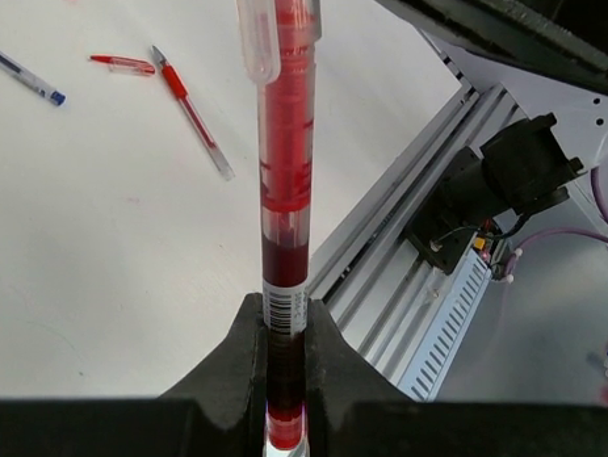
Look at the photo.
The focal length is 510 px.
(1) Give an estimate of the distance between point (432, 447) and point (138, 37). Report lengths in cm.
Solution: 47 cm
(2) What's the camera's distance to point (363, 326) in cm?
Solution: 46 cm
(3) From point (204, 248), how far is point (363, 326) in cm?
Solution: 16 cm
(4) I'd like to know the distance between point (292, 159) and point (595, 34). Report lengths in cm.
Solution: 6 cm
(5) What's the depth of point (432, 447) in this frame in cm?
Solution: 3 cm
